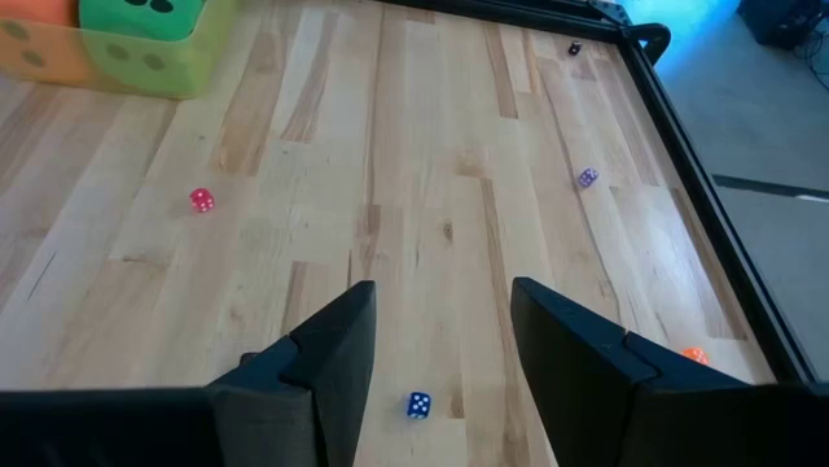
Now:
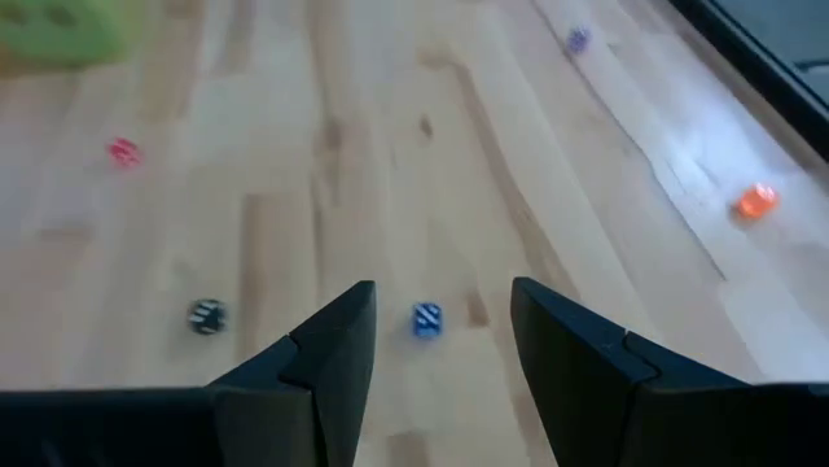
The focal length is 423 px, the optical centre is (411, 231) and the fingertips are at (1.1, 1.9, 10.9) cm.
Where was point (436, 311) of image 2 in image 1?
[427, 400]
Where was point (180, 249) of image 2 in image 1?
[237, 300]
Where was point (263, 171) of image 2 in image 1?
[312, 242]
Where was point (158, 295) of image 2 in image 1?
[213, 337]
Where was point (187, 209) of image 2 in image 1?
[246, 265]
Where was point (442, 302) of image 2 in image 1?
[432, 393]
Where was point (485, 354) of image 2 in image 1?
[457, 441]
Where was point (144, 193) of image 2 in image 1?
[214, 243]
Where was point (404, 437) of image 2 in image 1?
out of view
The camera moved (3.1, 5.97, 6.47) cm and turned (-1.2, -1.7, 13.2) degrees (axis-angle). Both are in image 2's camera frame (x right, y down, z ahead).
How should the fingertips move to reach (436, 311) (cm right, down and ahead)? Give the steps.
Same point in image 1: (427, 400)
Lens distortion: small
Corrected for the turn = (427, 400) rotated by (1.2, 1.7, -13.2) degrees = (476, 381)
Disparity in y = 381 - 311 = 70 px
Pixels from centre = 381 - 231 = 150 px
Depth = (focal length * move down - pixels from centre * move ahead) / disparity = (423 * 5.97 - 150 * 6.47) / 70 = (2525.31 - 970.5) / 70 = 1554.81 / 70 = 22.2 cm
Right of the camera = (x - centre x) * depth / focal length = (436 - 411) * 22.2 / 423 = 1.3 cm
Down from the camera = (y - centre y) * depth / focal length = (311 - 231) * 22.2 / 423 = 4.2 cm
Offset = (right, down, depth) - fingertips = (1.3, 4.2, 22.2) - (1.1, 1.9, 10.9) = (0.2, 2.3, 11.3) cm
Is that point where the fingertips would close? no
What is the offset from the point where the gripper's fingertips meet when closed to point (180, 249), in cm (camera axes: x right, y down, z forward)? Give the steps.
Same point in image 1: (237, 300)
Lens distortion: small
Corrected for the turn = (237, 300) rotated by (1.2, 1.7, -13.2) degrees = (271, 326)
Disparity in x = 271 - 180 = 91 px
Pixels from centre = 271 - 411 = -140 px
Depth = (focal length * move right - pixels from centre * move ahead) / disparity = (423 * 3.1 - (-140) * 6.47) / 91 = (1311.3 - (-905.8)) / 91 = 2217.1 / 91 = 24.4 cm
Right of the camera = (x - centre x) * depth / focal length = (180 - 411) * 24.4 / 423 = -13.3 cm
Down from the camera = (y - centre y) * depth / focal length = (249 - 231) * 24.4 / 423 = 1.0 cm
Offset = (right, down, depth) - fingertips = (-13.3, 1.0, 24.4) - (1.1, 1.9, 10.9) = (-14.4, -0.9, 13.5) cm
Is that point where the fingertips would close? no
